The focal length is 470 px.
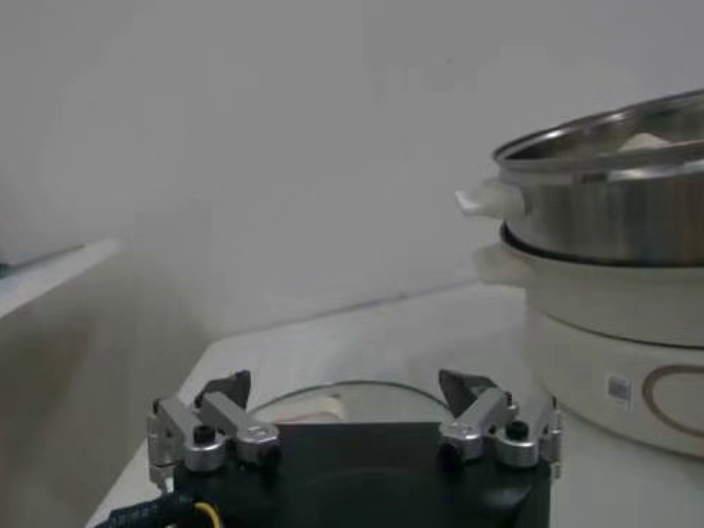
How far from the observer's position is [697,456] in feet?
1.104

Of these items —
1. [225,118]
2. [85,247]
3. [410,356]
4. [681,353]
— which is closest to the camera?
[681,353]

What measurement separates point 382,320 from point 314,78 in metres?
0.361

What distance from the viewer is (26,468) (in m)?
0.859

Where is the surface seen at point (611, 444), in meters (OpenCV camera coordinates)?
(0.195, 0.136, 0.365)

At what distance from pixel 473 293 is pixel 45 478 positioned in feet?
2.868

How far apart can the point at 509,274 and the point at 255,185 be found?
44.2 centimetres

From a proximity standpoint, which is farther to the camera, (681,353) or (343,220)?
(343,220)

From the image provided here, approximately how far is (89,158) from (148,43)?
19.6 cm

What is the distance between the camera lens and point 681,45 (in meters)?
0.655

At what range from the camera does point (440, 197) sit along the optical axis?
0.718m

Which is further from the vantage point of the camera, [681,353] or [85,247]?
[85,247]

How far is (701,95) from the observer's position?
47.1 centimetres

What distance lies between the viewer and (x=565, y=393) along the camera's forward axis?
395 mm

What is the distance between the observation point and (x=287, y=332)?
2.390ft

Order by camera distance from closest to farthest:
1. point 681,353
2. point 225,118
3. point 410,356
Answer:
point 681,353 < point 410,356 < point 225,118

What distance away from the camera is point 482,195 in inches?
15.47

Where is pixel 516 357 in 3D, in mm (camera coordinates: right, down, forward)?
(176, 101, 516)

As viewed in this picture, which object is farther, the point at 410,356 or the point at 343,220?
the point at 343,220

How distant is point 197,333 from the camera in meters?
0.780

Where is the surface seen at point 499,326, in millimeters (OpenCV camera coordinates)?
(181, 77, 592)

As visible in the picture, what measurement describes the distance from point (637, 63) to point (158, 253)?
75.1 centimetres

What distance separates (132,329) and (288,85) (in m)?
0.477
